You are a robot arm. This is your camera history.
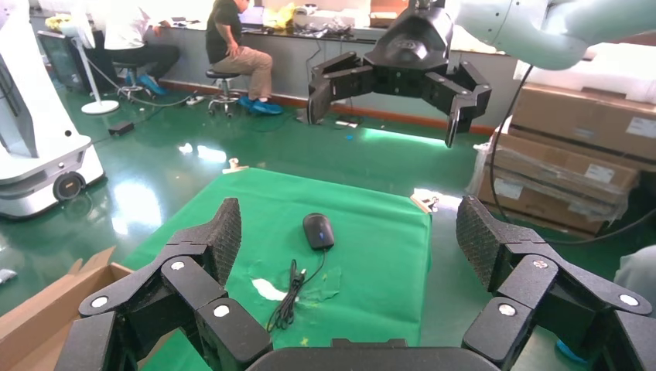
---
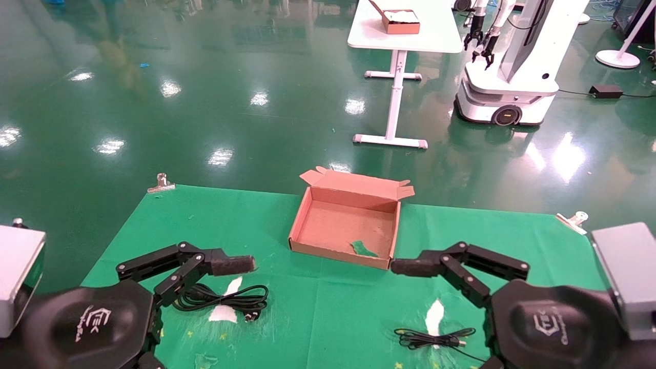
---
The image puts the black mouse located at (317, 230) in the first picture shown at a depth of 73 centimeters.
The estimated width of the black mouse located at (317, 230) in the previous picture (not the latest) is 6 centimeters.
